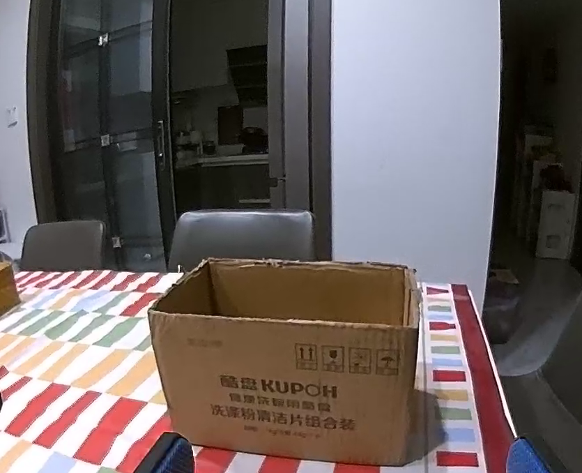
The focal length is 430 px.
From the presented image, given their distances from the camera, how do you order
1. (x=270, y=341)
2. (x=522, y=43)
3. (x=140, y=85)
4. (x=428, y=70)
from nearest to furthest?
(x=270, y=341), (x=428, y=70), (x=140, y=85), (x=522, y=43)

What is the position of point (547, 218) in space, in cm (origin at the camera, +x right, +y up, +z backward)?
(210.8, 22.8, -313.2)

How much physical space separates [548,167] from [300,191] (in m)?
2.662

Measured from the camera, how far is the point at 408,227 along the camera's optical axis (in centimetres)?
153.8

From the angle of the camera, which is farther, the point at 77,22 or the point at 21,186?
the point at 21,186

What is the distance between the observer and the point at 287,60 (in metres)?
1.699

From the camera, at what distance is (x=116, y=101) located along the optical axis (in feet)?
6.118

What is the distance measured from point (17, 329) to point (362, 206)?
1205mm

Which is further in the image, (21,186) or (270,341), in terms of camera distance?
(21,186)

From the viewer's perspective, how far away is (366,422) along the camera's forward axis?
33.4 cm

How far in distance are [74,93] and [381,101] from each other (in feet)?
4.980

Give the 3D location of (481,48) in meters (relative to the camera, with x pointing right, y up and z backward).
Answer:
(0.628, 0.688, -1.303)

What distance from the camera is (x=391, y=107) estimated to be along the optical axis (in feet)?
4.741

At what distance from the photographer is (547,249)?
319.9cm

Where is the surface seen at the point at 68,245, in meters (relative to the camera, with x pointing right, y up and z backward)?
(-0.620, 0.000, -1.086)

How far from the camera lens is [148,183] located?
193.4 centimetres

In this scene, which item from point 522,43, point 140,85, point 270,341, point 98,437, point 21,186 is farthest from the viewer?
point 522,43

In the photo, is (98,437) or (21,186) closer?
(98,437)

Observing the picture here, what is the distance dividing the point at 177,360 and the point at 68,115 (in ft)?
6.761

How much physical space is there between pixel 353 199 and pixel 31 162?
1.663 metres

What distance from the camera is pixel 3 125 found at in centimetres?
195.2

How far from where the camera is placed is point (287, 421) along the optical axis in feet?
1.158

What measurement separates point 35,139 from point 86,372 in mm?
1873
